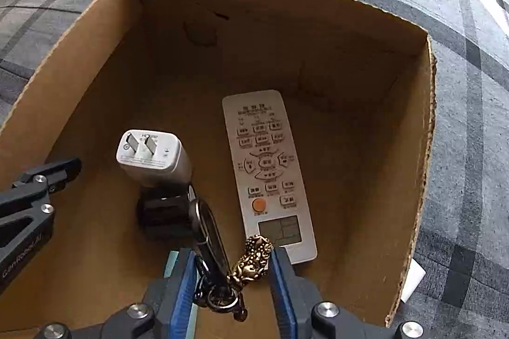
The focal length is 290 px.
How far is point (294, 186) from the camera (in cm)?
19.9
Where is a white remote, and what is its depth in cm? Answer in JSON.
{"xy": [268, 166], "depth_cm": 20.1}
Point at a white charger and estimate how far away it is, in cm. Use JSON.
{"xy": [152, 155], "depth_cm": 17.7}
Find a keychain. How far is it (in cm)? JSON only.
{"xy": [251, 264], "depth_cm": 14.0}
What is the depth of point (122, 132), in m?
0.24
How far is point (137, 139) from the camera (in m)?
0.18
